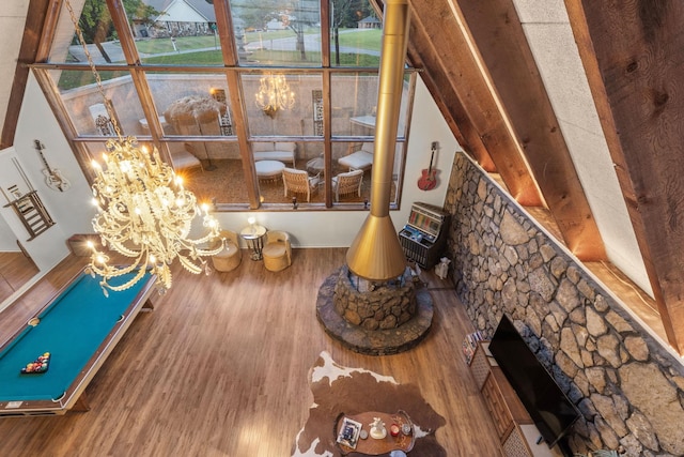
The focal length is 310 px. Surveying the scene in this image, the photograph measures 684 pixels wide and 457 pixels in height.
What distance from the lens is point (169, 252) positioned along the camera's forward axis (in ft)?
9.90

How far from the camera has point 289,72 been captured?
15.3 feet

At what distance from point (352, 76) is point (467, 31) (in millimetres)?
3216

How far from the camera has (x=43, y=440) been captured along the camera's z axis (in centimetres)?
339

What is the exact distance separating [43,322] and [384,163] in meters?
4.64

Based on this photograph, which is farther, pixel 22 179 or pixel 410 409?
pixel 22 179

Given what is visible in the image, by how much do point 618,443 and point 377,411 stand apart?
7.06 ft

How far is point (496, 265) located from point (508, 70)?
9.20ft

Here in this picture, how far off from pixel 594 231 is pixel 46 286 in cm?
762

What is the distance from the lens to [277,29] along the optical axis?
4469 mm

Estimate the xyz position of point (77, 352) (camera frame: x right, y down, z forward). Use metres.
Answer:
(-3.01, 1.41, 3.57)

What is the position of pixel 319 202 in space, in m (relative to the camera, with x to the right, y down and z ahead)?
(-0.44, -0.49, 6.02)

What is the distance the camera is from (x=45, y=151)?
16.9ft

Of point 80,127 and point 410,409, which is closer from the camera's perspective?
point 410,409

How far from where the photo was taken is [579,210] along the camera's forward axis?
2.45 metres

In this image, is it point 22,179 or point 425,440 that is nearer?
point 425,440

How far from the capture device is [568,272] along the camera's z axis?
2.85m

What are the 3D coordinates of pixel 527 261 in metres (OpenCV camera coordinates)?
(2.05, 0.37, 3.47)

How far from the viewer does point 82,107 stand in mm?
5055

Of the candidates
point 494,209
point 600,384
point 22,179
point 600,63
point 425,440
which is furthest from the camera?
point 22,179

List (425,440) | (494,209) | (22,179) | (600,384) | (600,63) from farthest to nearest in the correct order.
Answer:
(22,179) → (494,209) → (425,440) → (600,384) → (600,63)

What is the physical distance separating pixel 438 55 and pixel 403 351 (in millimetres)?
3622

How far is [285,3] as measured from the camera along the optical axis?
4328mm
